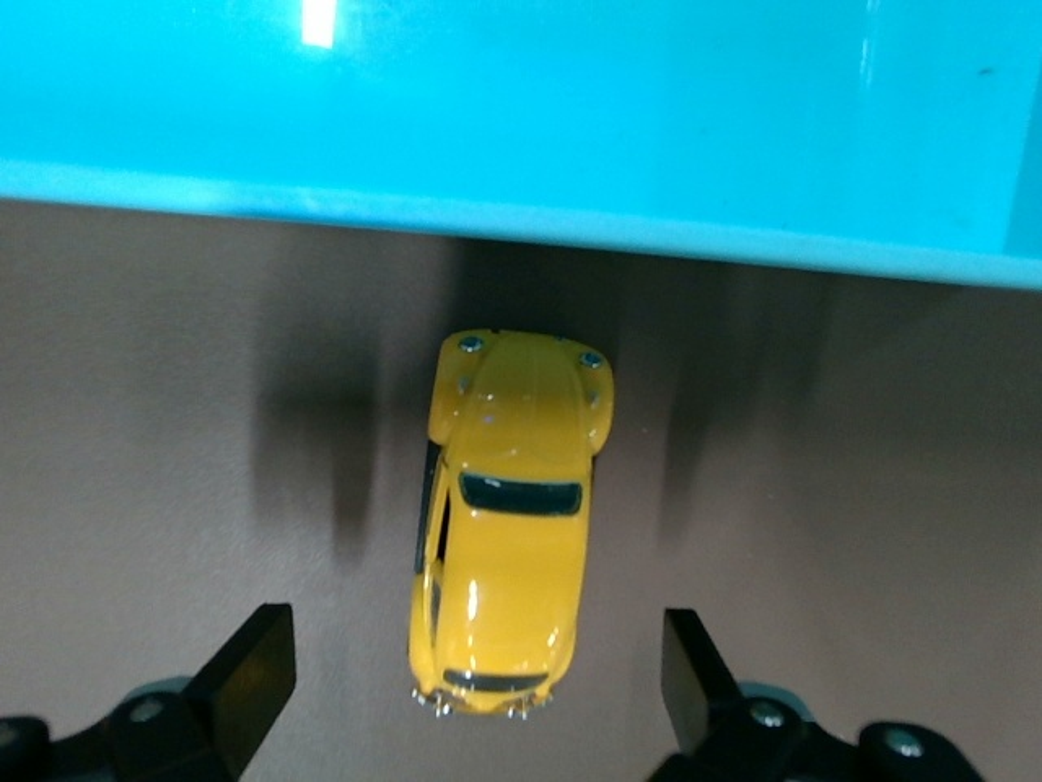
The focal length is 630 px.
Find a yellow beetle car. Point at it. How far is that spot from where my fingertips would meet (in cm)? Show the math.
Where the fingertips would meet: at (483, 623), depth: about 16.4 cm
Yellow beetle car: at (505, 518), depth: about 14.1 cm
Ahead = object depth - fingertip depth = 14.1 - 16.4 = -2.3 cm
Right of the fingertips: about 0.6 cm
Down from the fingertips: about -3.2 cm
Distance = sqrt(ahead^2 + right^2 + down^2) = sqrt((-2.3)^2 + 0.6^2 + (-3.2)^2) = 4.0 cm
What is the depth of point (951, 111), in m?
0.187
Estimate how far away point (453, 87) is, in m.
0.168
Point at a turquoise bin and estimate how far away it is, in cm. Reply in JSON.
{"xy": [523, 114], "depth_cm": 17.1}
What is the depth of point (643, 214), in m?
0.179
